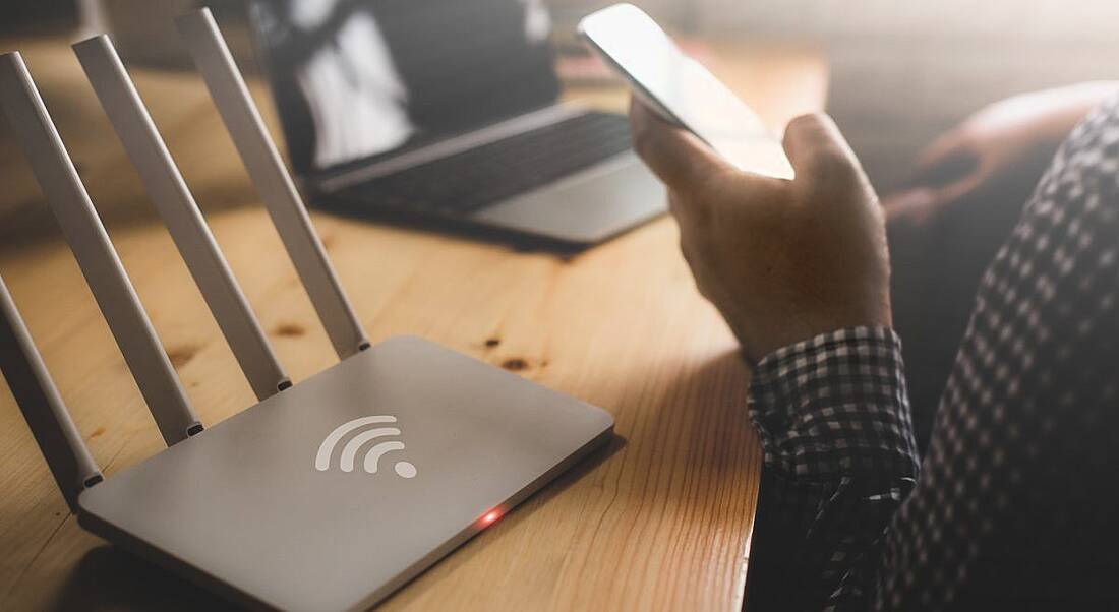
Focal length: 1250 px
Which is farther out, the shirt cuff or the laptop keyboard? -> The laptop keyboard
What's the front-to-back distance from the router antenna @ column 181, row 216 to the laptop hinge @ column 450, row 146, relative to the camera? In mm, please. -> Roughly 387 millimetres
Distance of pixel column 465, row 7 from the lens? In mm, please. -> Roughly 1016 millimetres
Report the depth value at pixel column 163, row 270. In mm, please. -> Roughly 807 millimetres
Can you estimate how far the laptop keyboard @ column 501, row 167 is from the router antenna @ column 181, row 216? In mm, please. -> Roughly 371 millimetres
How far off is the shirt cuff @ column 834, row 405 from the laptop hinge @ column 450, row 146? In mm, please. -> Roughly 474 millimetres
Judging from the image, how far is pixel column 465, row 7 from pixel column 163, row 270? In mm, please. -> Roughly 353 millimetres
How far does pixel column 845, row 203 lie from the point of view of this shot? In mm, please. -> Roughly 634 millimetres
